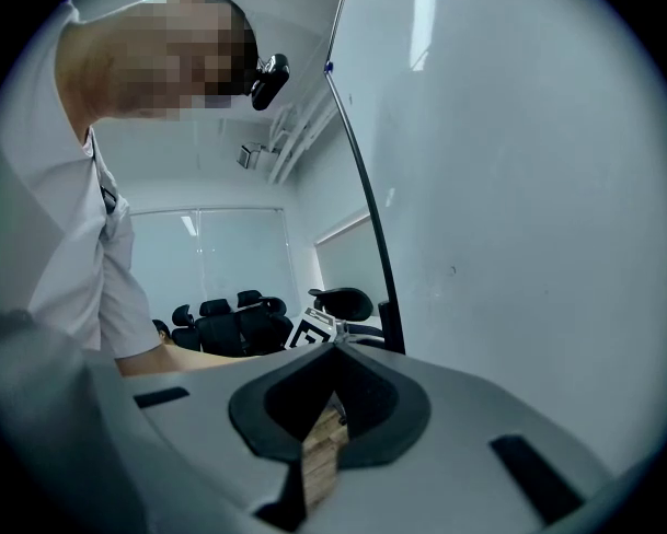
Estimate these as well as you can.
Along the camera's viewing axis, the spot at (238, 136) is 192.8 centimetres out.
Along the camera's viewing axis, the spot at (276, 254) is 217.7 centimetres out.
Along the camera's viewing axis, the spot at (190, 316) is 103.6 centimetres out.
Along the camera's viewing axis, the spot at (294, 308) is 221.2 centimetres out.
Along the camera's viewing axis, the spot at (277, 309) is 116.5 centimetres out.
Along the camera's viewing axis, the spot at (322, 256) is 237.3 centimetres out.
